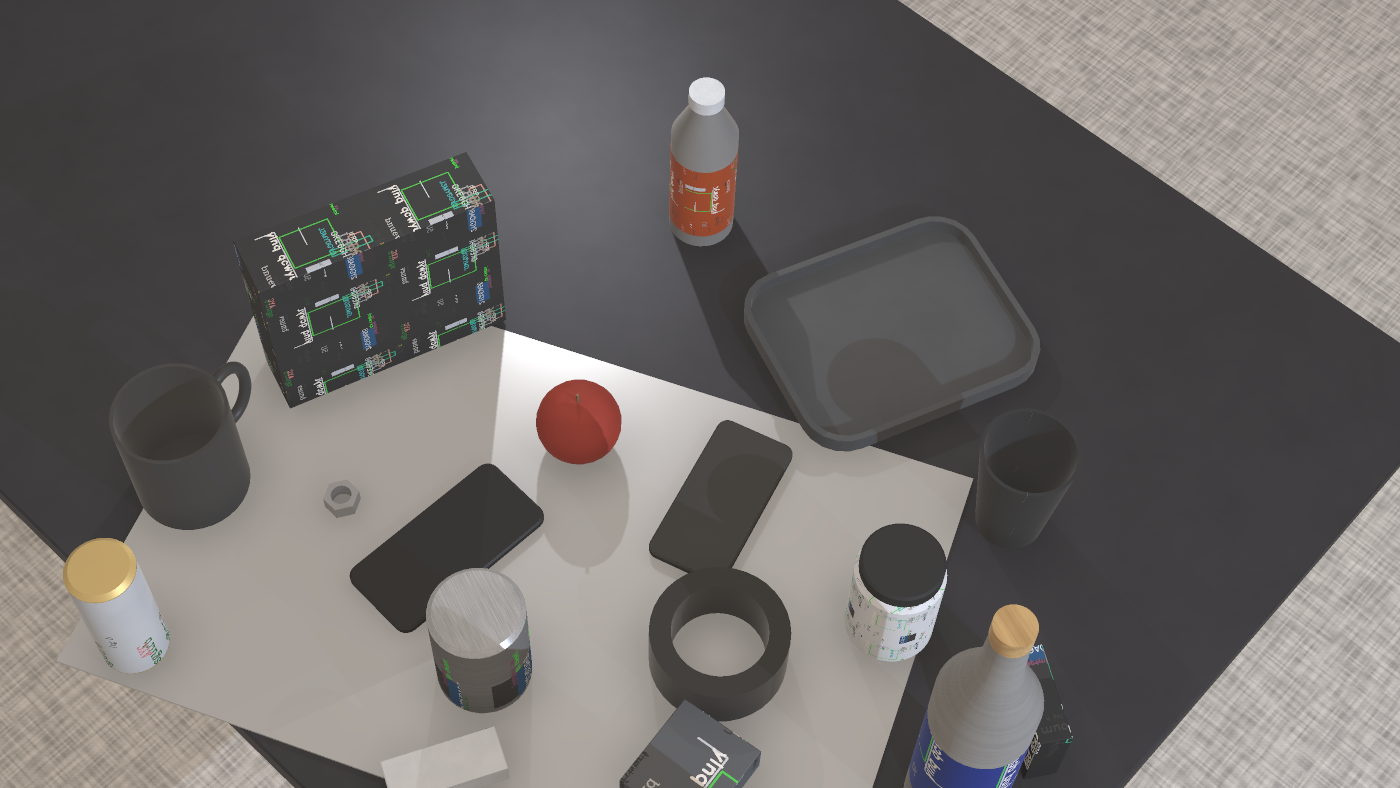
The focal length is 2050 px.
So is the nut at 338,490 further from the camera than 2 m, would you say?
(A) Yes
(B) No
B
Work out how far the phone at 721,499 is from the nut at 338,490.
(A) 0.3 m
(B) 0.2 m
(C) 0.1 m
A
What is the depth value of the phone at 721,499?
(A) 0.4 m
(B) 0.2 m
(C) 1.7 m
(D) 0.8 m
C
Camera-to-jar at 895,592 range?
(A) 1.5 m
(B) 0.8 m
A
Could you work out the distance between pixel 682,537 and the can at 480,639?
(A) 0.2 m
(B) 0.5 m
A
